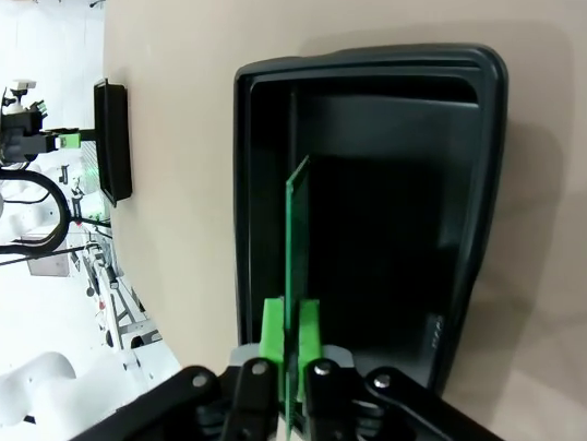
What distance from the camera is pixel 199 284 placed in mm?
374

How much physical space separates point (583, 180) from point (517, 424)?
9.8 cm

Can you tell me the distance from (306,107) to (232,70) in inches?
3.55

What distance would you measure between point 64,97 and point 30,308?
70.22 inches

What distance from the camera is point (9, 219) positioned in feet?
4.680

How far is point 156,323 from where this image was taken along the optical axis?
564mm

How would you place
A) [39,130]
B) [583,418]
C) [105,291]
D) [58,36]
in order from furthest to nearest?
[58,36] → [105,291] → [39,130] → [583,418]

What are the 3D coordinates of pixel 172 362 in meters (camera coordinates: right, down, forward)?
(-0.247, 0.294, 0.742)

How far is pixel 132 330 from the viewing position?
1.942 m

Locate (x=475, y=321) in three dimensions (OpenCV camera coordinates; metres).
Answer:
(0.072, 0.040, 0.139)

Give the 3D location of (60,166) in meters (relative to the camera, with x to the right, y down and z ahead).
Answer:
(-1.539, -0.355, 2.246)

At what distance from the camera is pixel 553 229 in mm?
109

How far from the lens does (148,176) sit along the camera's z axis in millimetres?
457

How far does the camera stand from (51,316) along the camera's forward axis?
2.857m

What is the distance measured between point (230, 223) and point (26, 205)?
1647mm

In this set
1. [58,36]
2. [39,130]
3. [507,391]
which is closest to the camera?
[507,391]

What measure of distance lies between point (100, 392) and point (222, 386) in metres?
0.713

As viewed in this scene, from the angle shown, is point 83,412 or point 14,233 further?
point 14,233

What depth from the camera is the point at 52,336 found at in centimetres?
292.1

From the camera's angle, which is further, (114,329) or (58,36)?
(58,36)

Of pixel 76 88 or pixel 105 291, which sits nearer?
pixel 105 291

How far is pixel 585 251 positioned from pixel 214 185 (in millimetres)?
263

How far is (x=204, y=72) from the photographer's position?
29.2 cm
